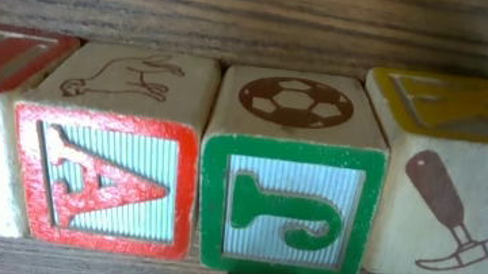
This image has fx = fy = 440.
the red-faced cube at <111, 118> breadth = 0.03 m
